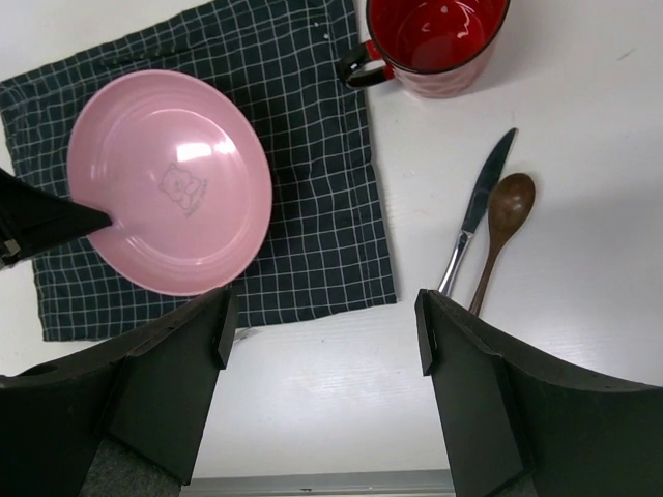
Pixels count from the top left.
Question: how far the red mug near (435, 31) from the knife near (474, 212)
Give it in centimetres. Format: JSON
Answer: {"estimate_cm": 15}

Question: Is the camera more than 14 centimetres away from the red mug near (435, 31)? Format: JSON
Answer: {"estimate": true}

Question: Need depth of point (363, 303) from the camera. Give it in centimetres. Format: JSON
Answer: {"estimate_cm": 36}

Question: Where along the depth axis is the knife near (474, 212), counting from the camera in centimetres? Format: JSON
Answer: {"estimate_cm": 34}

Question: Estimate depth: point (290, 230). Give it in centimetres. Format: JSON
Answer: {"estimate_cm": 38}

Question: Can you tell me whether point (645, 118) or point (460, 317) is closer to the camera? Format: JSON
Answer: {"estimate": "point (460, 317)"}

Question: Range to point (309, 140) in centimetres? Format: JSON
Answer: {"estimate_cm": 36}

